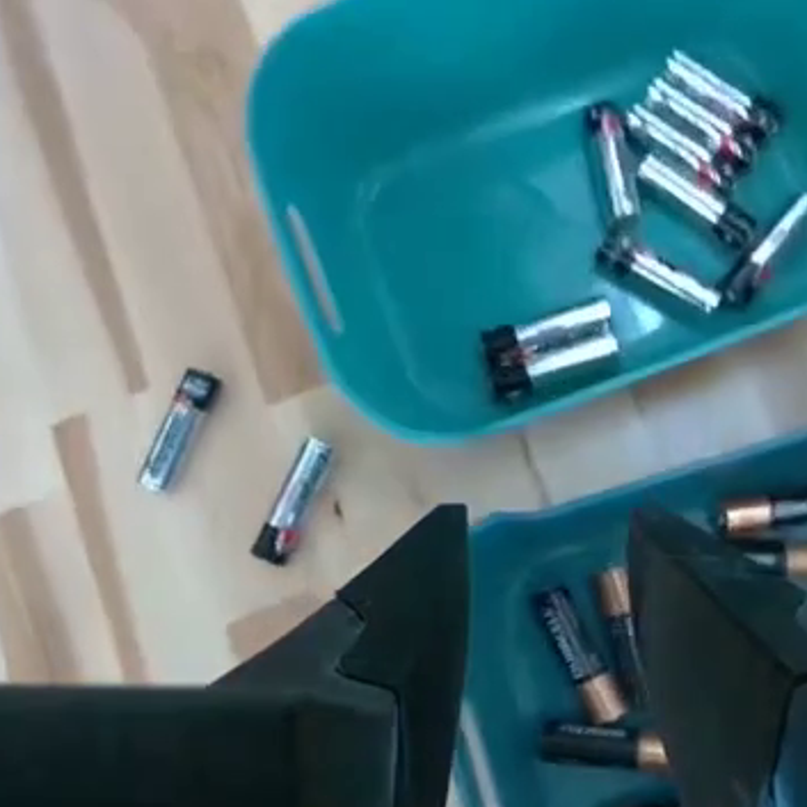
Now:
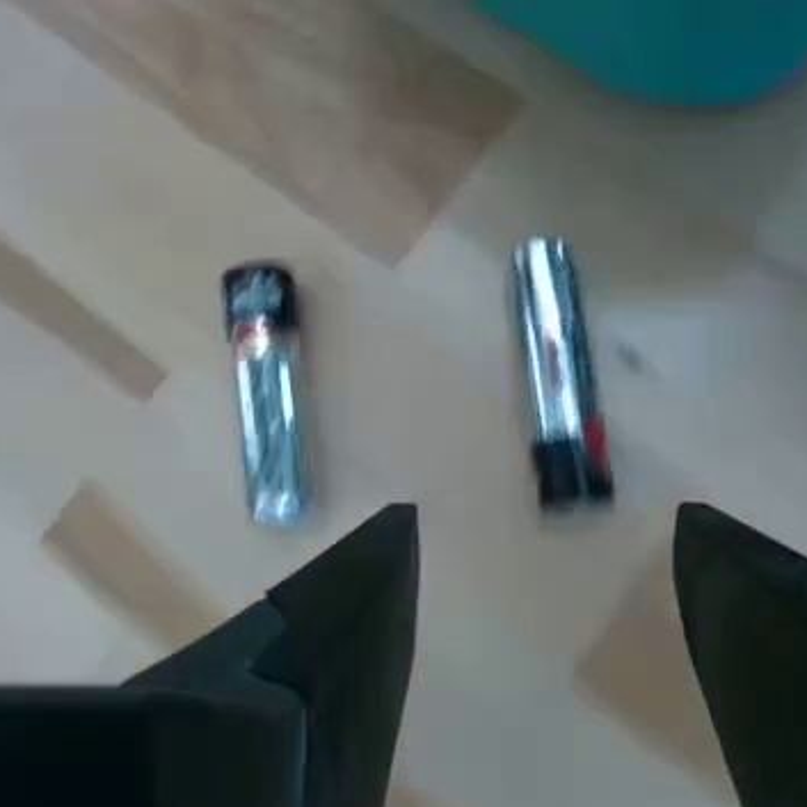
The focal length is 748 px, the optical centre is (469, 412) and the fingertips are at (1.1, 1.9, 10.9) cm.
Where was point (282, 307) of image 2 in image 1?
[204, 398]
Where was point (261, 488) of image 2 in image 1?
[147, 470]
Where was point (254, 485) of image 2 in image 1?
[145, 467]
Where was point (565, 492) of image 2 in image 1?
[263, 553]
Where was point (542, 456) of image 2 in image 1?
[265, 531]
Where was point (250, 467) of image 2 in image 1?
[149, 458]
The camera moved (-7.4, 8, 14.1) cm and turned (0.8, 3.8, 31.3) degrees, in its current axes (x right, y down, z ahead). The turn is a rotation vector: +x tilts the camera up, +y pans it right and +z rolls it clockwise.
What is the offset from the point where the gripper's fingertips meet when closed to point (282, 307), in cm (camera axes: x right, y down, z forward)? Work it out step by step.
Match in image 1: (204, 398)
Lens distortion: small
With the camera's turn undone = (204, 398) rotated by (-0.8, -3.8, -31.3) degrees = (184, 565)
Disparity in y = 565 - 307 = 258 px
Pixels from centre = 565 - 412 = 153 px
Depth = (focal length * move down - pixels from centre * move ahead) / disparity = (748 * 8 - 153 * 14.1) / 258 = (5984 - 2157.3) / 258 = 3826.7 / 258 = 14.8 cm
Right of the camera = (x - centre x) * depth / focal length = (282 - 469) * 14.8 / 748 = -3.7 cm
Down from the camera = (y - centre y) * depth / focal length = (307 - 412) * 14.8 / 748 = -2.1 cm
Offset = (right, down, depth) - fingertips = (-3.7, -2.1, 14.8) - (1.1, 1.9, 10.9) = (-4.8, -4.0, 3.9) cm
Would closing now pinch that exact spot? no
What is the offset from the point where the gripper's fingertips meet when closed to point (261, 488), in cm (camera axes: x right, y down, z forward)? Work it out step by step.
Match in image 1: (147, 470)
Lens distortion: small
With the camera's turn undone = (147, 470) rotated by (-0.8, -3.8, -31.3) degrees = (171, 659)
Disparity in y = 659 - 488 = 171 px
Pixels from centre = 659 - 412 = 247 px
Depth = (focal length * move down - pixels from centre * move ahead) / disparity = (748 * 8 - 247 * 14.1) / 171 = (5984 - 3482.7) / 171 = 2501.3 / 171 = 14.6 cm
Right of the camera = (x - centre x) * depth / focal length = (261 - 469) * 14.6 / 748 = -4.1 cm
Down from the camera = (y - centre y) * depth / focal length = (488 - 412) * 14.6 / 748 = 1.5 cm
Offset = (right, down, depth) - fingertips = (-4.1, 1.5, 14.6) - (1.1, 1.9, 10.9) = (-5.2, -0.4, 3.7) cm
Would closing now pinch that exact spot? no
